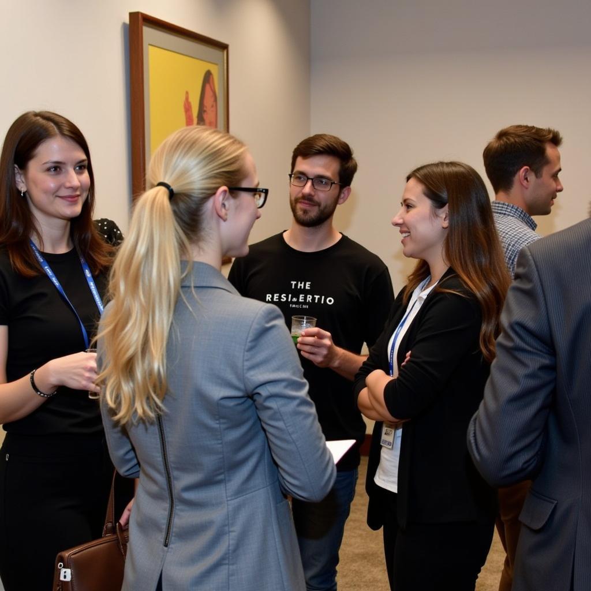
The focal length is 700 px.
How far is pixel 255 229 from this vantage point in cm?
426

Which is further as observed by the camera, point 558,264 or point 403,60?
point 403,60

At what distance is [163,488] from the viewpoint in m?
1.38

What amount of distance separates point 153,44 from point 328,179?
1207 mm

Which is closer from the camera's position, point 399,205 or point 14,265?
point 14,265

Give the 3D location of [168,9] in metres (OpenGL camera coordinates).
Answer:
(-0.61, 1.38, -3.38)

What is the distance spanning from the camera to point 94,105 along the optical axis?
2904 mm

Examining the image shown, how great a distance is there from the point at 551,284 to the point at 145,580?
0.96m

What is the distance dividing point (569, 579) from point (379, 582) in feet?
7.11

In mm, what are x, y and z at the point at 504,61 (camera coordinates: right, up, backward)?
(1390, 1560, -4676)

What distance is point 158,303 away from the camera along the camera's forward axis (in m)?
1.29

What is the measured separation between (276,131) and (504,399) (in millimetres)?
3491

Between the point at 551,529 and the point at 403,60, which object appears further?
the point at 403,60

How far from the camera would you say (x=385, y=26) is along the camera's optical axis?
16.0ft

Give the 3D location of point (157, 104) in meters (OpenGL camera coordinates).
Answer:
(-0.64, 0.89, -3.27)

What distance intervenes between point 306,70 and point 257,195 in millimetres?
3830

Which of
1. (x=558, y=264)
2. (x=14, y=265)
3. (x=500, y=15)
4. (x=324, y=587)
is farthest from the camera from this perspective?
(x=500, y=15)

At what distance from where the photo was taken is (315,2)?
16.5 feet

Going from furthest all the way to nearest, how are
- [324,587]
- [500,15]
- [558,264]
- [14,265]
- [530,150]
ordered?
[500,15]
[530,150]
[324,587]
[14,265]
[558,264]

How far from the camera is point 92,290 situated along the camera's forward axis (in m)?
2.07

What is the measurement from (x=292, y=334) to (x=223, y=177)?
88 centimetres

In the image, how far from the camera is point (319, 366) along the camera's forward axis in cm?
236

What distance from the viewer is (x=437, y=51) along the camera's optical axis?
4.79m
